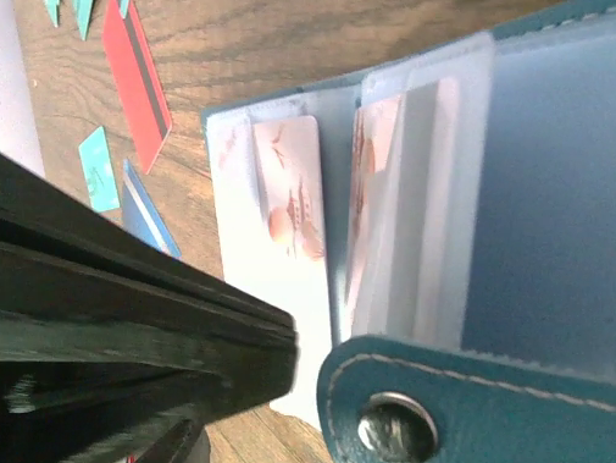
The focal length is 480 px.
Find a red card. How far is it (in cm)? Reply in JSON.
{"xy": [127, 53], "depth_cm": 24.0}
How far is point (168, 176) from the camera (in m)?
0.233
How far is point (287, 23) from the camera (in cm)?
13.1
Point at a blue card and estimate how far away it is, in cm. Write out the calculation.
Position in the image: (95, 156)
Endpoints: (90, 134), (106, 211)
Span in the image = √((106 − 90)² + (211 − 134)²) = 79 px
True span ≈ 5.5 cm
Depth = focal length × true span / span in the image = 480 × 5.5 / 79 = 33.4 cm
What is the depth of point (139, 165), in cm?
26.6
